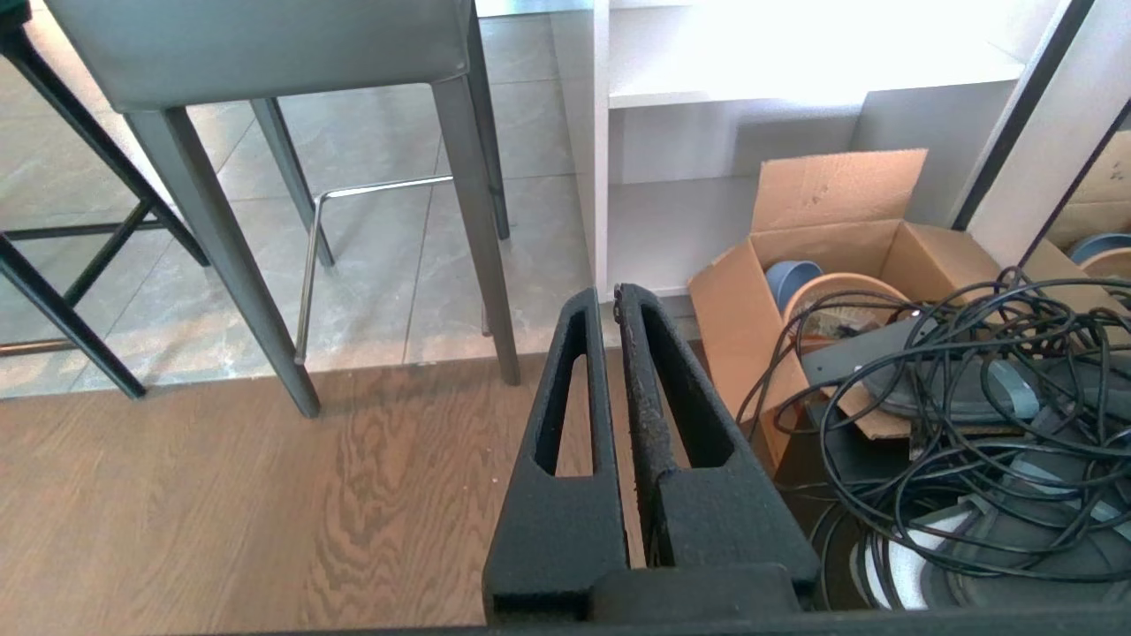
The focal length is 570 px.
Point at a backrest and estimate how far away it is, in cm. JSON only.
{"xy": [170, 51], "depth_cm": 55.9}
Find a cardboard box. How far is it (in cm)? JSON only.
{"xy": [831, 206], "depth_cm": 83.8}
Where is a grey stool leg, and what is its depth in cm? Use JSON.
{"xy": [163, 129], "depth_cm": 61.7}
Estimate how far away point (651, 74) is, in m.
0.730
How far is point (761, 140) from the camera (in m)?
1.134
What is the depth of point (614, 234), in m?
1.066
